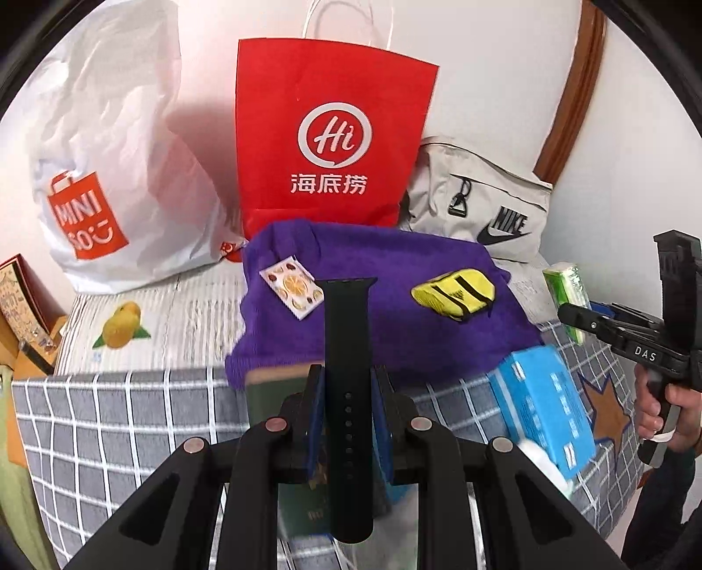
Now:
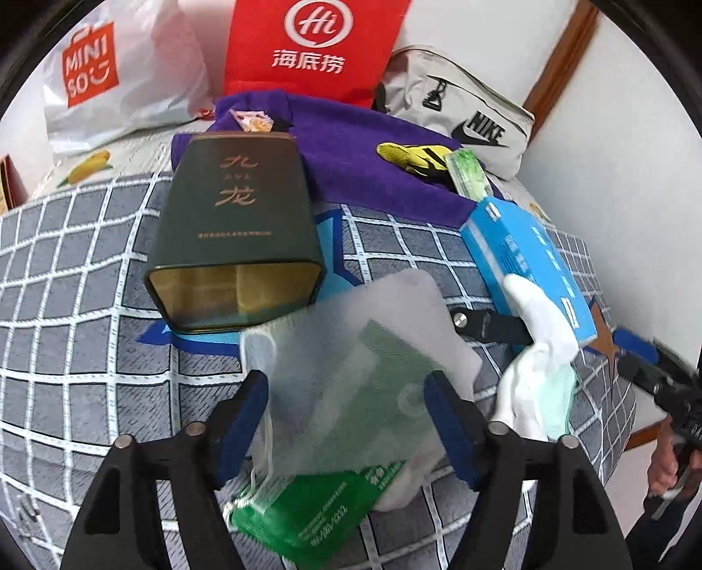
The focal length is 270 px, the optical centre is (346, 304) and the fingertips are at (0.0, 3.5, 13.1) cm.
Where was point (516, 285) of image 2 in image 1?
[529, 448]
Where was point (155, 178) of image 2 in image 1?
[210, 381]
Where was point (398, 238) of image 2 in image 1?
[436, 410]
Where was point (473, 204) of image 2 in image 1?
[501, 355]
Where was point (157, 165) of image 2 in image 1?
[199, 339]
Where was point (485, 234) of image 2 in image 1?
[510, 388]
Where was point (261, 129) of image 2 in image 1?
[296, 289]
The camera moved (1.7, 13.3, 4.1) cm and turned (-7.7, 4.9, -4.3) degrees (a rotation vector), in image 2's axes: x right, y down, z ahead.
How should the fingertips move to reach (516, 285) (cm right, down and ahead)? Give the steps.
In image 1: (529, 448)
Lens distortion: too large to triangulate
Depth ≈ 16.5 cm
Right of the camera ≈ 12.1 cm
Down from the camera ≈ -1.4 cm
From the fingertips = (right, down, depth) − fingertips = (12.1, -1.4, 16.5) − (0.0, 3.5, 13.1) = (12.1, -4.9, 3.4) cm
Between the fingers? no
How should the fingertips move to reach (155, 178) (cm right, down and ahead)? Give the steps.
In image 1: (210, 381)
Lens distortion: too large to triangulate
Depth ≈ 16.3 cm
Right of the camera ≈ -15.8 cm
Down from the camera ≈ -10.4 cm
From the fingertips = (right, down, depth) − fingertips = (-15.8, -10.4, 16.3) − (0.0, 3.5, 13.1) = (-15.8, -13.9, 3.2) cm
Between the fingers? no
